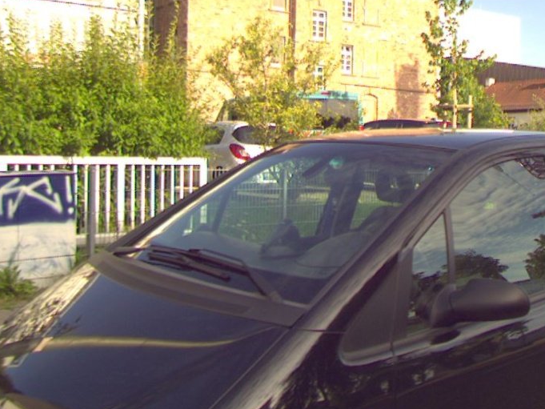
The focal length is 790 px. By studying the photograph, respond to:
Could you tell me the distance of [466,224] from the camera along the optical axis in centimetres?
436

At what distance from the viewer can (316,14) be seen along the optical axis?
2178 inches

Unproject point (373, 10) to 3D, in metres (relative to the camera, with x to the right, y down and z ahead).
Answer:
(7.64, -14.04, 58.54)

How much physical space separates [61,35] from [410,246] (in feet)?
23.4

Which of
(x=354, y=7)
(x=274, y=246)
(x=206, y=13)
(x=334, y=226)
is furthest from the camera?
(x=354, y=7)

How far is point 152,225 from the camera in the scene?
3.45 metres

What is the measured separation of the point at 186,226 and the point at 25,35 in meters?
7.47

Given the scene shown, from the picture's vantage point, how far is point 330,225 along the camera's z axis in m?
3.27

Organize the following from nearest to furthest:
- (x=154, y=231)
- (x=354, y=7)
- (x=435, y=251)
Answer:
(x=154, y=231) < (x=435, y=251) < (x=354, y=7)

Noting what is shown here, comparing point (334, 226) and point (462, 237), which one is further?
point (462, 237)

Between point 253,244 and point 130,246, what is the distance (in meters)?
0.75

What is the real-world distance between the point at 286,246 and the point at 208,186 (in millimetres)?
563

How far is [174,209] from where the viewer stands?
11.2 ft

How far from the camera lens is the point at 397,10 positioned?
196ft

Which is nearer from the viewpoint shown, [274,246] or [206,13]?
[274,246]

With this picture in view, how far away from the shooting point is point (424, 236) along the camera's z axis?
458 centimetres

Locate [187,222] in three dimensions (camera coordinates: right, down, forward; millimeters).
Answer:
(-354, 73, 3437)

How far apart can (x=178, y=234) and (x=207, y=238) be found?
0.13m

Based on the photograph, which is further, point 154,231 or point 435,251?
point 435,251

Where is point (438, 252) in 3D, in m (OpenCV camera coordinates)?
(0.92, 0.25, 4.34)

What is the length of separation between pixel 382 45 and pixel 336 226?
5777 centimetres

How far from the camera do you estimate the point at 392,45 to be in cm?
5977

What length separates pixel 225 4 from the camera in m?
51.9
